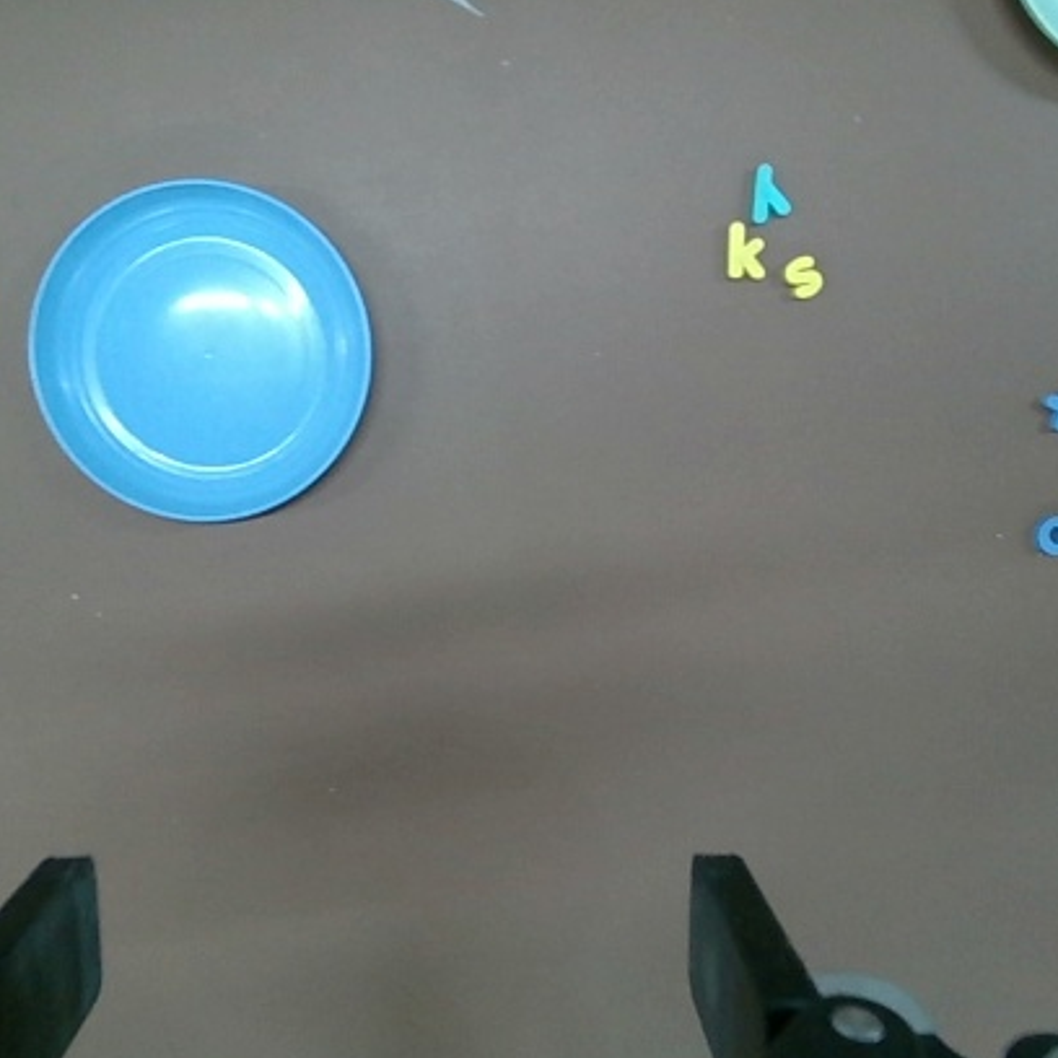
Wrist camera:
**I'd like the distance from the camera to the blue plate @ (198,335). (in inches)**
Roughly 23.6 inches

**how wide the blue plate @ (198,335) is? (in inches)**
Roughly 7.8 inches

